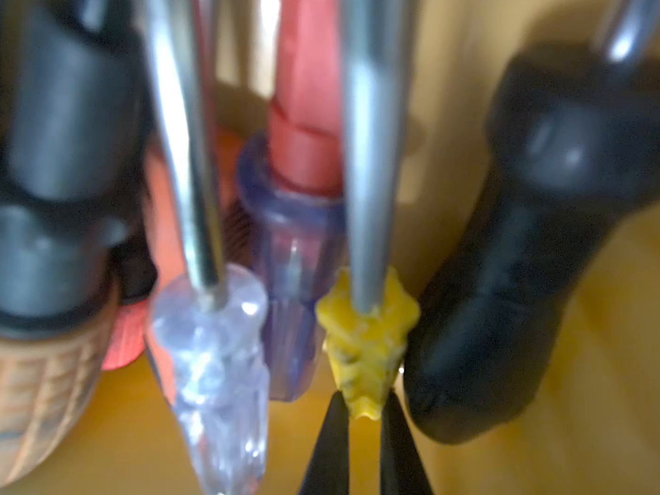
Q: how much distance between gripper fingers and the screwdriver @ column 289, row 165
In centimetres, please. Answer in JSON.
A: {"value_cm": 7.5}
